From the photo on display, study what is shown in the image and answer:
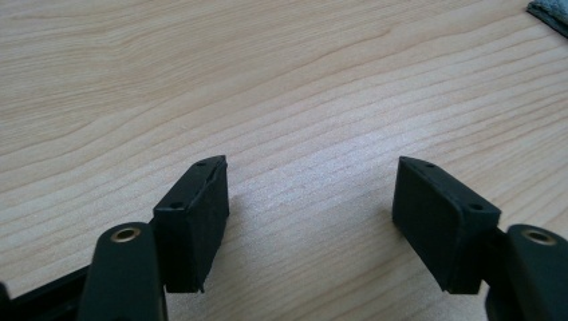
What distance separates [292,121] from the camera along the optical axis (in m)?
0.129

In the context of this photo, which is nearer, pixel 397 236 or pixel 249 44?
pixel 397 236

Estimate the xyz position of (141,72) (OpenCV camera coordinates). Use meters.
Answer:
(-0.071, -0.044, 0.144)

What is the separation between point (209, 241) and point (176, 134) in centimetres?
6.5

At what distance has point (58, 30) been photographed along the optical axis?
16.0 centimetres

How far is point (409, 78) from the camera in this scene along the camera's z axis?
14.2 centimetres

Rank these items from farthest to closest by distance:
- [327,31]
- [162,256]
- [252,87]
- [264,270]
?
[327,31], [252,87], [264,270], [162,256]

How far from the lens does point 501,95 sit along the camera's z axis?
0.448ft

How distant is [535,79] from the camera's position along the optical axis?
14.2 cm

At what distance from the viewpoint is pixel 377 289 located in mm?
94

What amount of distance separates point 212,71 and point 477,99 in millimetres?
127

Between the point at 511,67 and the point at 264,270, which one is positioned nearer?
the point at 264,270

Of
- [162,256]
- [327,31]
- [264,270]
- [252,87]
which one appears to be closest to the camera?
[162,256]

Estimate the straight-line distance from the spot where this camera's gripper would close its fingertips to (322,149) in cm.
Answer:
1.6

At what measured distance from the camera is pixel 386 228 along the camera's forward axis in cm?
10.4

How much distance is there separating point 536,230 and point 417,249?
0.028 meters

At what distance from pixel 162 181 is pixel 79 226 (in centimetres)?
3.2

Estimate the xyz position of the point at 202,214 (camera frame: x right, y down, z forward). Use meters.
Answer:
(-0.020, 0.013, 0.071)

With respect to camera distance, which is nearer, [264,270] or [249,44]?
[264,270]

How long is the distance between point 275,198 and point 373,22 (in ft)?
0.396

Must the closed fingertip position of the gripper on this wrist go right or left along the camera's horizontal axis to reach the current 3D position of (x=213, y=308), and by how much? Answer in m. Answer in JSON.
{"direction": "left", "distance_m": 0.032}

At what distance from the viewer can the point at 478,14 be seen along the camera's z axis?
16.8cm

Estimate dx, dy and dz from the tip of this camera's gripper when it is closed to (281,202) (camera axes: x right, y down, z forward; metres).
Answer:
(-0.010, 0.008, -0.004)

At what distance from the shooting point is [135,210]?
0.353 feet

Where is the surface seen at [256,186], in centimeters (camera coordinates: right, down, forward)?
(-1.1, 1.0, 11.3)

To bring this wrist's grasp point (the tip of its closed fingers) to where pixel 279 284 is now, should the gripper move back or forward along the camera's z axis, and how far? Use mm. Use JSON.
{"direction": "back", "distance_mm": 18}

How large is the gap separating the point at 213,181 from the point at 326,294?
0.052 metres
